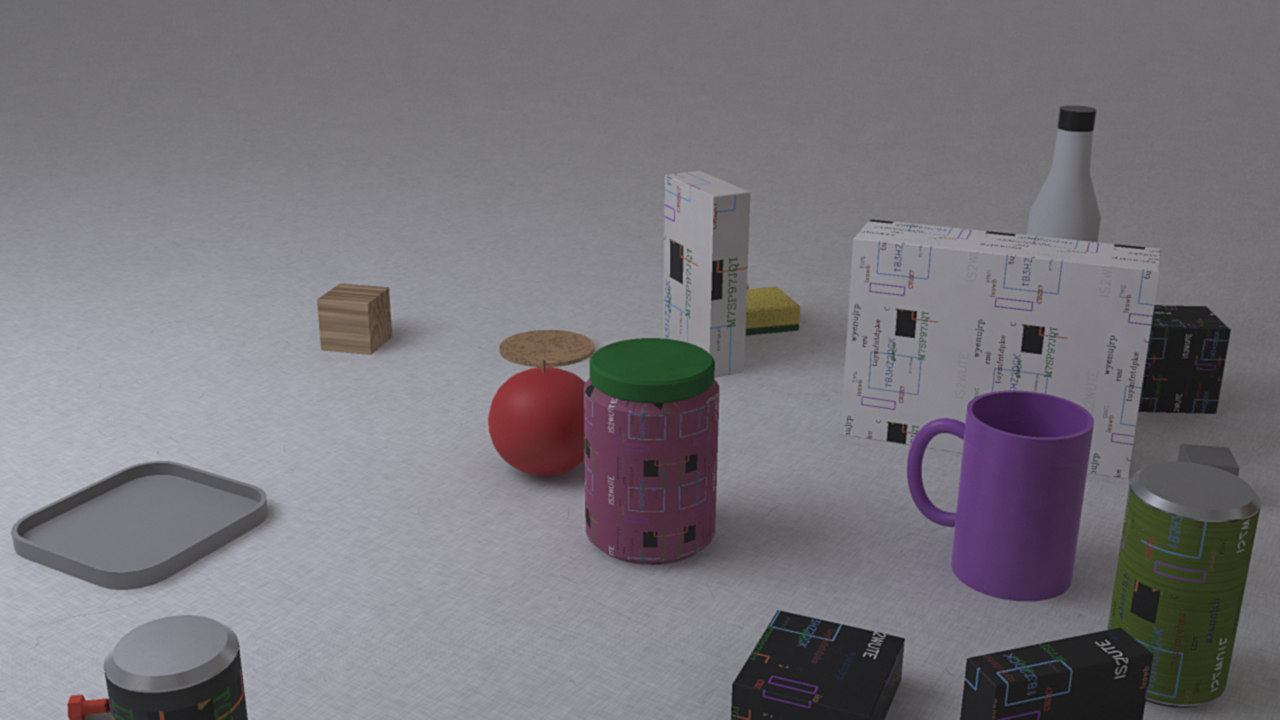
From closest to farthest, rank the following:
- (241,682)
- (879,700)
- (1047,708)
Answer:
1. (241,682)
2. (1047,708)
3. (879,700)

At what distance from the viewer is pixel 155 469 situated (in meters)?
1.00

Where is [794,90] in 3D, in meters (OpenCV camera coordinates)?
(0.289, -0.504, 2.534)

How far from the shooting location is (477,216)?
66.49 inches

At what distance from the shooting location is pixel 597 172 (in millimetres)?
1912

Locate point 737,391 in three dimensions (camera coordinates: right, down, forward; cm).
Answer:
(8.4, 2.7, 116.4)

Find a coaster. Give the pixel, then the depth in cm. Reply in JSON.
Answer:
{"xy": [546, 347], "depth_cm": 125.0}

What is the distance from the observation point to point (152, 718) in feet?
1.77

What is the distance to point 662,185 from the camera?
184.4 centimetres

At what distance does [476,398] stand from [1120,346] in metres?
0.52

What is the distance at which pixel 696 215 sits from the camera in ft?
3.81

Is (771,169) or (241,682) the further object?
(771,169)

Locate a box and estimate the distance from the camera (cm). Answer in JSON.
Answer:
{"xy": [1184, 361], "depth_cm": 111.0}

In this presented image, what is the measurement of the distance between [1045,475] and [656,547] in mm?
247

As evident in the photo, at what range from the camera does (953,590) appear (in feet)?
2.82

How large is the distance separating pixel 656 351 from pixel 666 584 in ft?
0.49

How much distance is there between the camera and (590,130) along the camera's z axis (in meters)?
2.18

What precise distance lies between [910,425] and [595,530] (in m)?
0.30

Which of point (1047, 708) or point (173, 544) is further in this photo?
point (173, 544)
